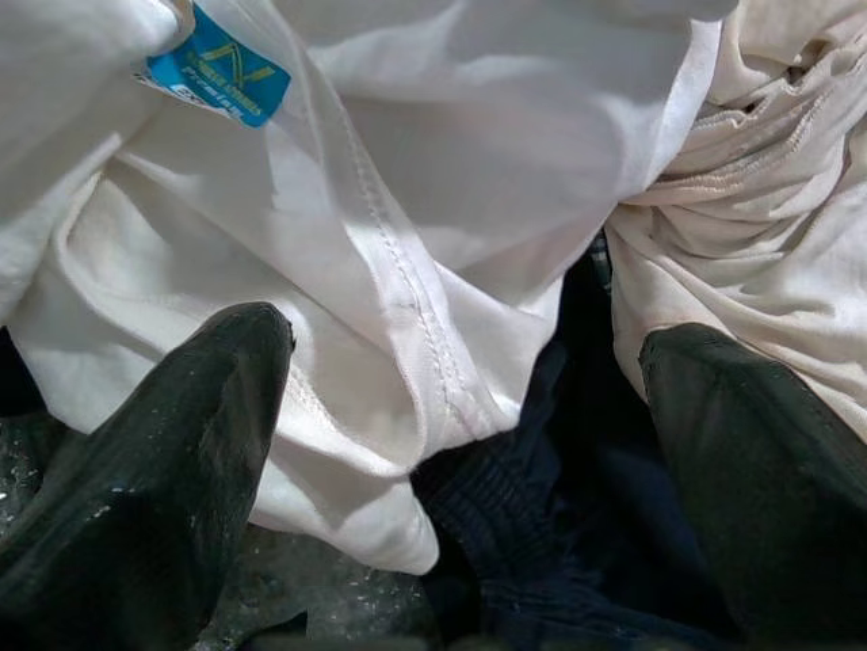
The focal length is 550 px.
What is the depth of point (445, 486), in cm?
19.7
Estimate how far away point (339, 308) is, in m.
0.14
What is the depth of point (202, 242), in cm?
14.5
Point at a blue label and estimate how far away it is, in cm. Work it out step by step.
Pixel: (216, 64)
Endpoints: (197, 105), (243, 43)
Size in pixels = sqrt((243 - 197)**2 + (105 - 43)**2) = 77 px
Real size ~ 1.9 cm
Distance = focal length * real size / size in pixels = 550 * 1.9 / 77 = 13.6 cm
